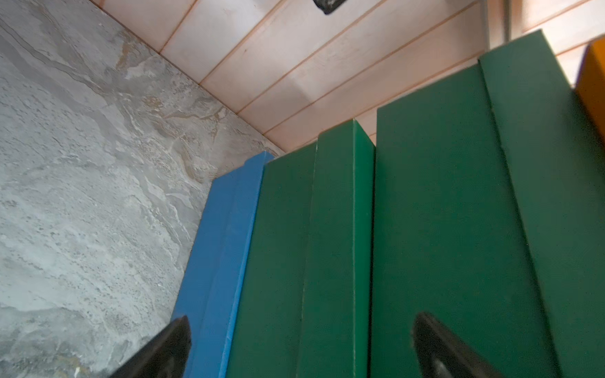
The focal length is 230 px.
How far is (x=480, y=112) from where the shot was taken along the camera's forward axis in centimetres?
14.3

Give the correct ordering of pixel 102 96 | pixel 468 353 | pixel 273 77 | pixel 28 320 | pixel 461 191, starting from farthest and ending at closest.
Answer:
pixel 273 77
pixel 102 96
pixel 28 320
pixel 461 191
pixel 468 353

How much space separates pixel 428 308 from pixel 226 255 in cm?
19.3

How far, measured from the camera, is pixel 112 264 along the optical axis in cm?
23.9

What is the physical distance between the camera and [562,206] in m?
0.102

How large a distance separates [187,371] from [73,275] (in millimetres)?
136

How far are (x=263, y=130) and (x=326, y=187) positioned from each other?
315 millimetres

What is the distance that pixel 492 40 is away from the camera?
0.881ft

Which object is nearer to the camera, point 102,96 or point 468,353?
point 468,353

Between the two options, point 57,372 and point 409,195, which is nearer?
point 409,195

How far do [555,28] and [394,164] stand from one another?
0.333 metres

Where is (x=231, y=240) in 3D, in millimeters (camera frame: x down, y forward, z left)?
(52, 251, 78)

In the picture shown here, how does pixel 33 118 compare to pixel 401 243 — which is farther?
pixel 33 118

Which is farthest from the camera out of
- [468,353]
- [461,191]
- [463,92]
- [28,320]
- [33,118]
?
[33,118]

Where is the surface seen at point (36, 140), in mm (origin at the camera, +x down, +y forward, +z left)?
(-43, 217, 249)

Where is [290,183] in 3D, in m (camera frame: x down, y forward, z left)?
(-0.005, 0.229, 0.012)

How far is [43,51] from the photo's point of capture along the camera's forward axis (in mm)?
235

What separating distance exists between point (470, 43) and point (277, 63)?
0.880 ft

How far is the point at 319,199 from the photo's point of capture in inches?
7.62

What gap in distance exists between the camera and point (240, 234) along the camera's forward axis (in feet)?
0.806

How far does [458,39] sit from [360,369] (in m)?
0.380

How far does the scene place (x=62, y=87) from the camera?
0.788 ft

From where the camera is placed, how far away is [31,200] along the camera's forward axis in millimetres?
206
